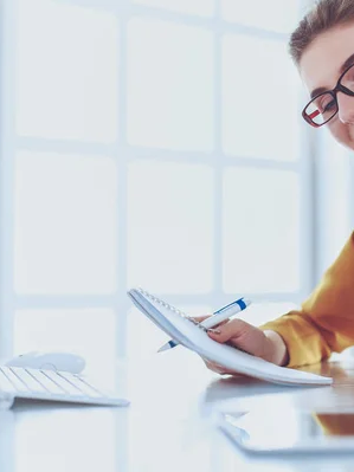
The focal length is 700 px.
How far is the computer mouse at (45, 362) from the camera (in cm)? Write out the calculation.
Endpoints: (9, 359), (85, 368)
Actual size ≈ 11.4 cm
Size in the image = √((85 - 9)² + (368 - 359)²) = 77 px
Depth = focal length · actual size / size in the image = 700 · 11.4 / 77 = 103.6 cm
